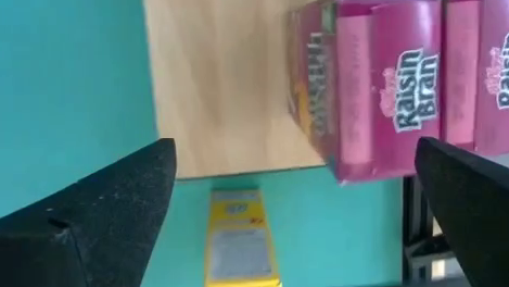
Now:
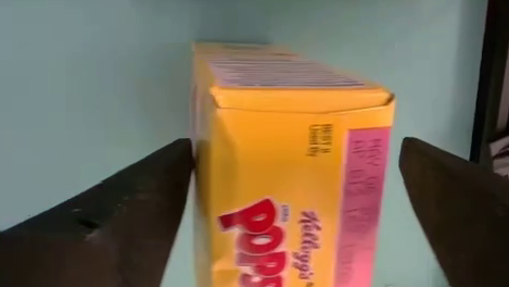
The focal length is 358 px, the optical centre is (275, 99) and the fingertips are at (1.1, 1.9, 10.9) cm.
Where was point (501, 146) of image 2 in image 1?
[413, 249]
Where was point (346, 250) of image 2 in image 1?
out of view
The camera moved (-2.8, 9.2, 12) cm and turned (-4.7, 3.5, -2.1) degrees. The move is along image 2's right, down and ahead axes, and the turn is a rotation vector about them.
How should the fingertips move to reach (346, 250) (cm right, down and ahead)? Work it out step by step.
In image 1: out of view, so can't triangulate
Depth by eye ≈ 9.3 cm
Right of the camera = (x - centre x) * depth / focal length = (346 - 275) * 9.3 / 358 = 1.8 cm
Down from the camera = (y - centre y) * depth / focal length = (250 - 99) * 9.3 / 358 = 3.9 cm
From the fingertips = (right, down, depth) - fingertips = (1.8, 3.9, 9.3) - (1.1, 1.9, 10.9) = (0.7, 2.0, -1.6) cm
Between the fingers? maybe
